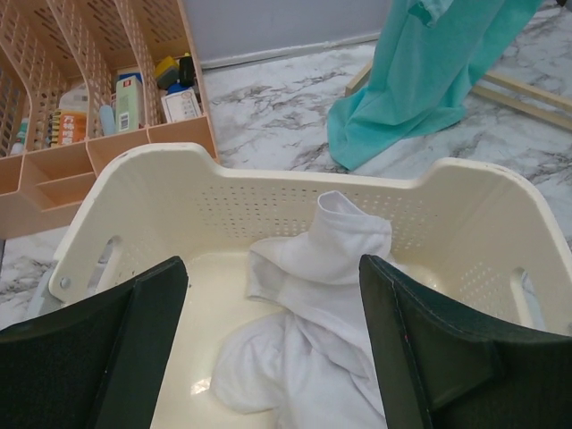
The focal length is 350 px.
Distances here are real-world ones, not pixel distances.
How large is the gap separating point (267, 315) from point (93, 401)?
33.9cm

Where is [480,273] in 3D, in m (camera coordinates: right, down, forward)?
(0.189, 0.053, 0.344)

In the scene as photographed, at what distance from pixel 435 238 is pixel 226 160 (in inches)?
13.04

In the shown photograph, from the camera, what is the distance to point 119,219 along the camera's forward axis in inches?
12.37

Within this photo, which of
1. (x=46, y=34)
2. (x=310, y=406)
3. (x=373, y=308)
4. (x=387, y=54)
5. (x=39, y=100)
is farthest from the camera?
(x=46, y=34)

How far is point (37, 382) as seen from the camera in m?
0.060

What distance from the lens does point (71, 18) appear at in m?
0.517

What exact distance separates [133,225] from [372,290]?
276 millimetres

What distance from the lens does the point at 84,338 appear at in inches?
2.90

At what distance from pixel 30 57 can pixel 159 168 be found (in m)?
0.402

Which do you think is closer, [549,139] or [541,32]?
[549,139]

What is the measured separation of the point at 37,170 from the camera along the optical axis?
0.465 meters

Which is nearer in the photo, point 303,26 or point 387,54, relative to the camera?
point 387,54

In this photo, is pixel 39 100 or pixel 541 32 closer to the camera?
pixel 39 100

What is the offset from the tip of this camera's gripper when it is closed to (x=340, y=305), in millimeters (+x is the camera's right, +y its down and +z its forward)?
(56, 64, 187)

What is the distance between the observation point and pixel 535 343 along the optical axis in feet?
0.148

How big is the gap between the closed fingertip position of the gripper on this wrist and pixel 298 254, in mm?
202

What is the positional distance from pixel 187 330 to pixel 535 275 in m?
0.352

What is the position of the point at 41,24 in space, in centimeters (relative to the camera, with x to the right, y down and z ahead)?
(-40.1, -31.5, 56.2)

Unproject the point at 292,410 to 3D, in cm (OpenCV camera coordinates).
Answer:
(0.3, 17.1, 31.1)

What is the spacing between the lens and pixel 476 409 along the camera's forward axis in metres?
0.063

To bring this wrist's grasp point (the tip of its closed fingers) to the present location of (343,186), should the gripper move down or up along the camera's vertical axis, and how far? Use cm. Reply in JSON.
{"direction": "up", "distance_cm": 4.9}

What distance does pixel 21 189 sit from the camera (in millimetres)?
429

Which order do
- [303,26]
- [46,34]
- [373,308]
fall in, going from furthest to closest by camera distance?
[303,26]
[46,34]
[373,308]

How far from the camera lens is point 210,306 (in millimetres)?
422

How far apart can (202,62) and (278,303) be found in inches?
20.22

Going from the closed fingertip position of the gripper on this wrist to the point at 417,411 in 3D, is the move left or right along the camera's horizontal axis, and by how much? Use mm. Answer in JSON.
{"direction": "right", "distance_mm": 39}
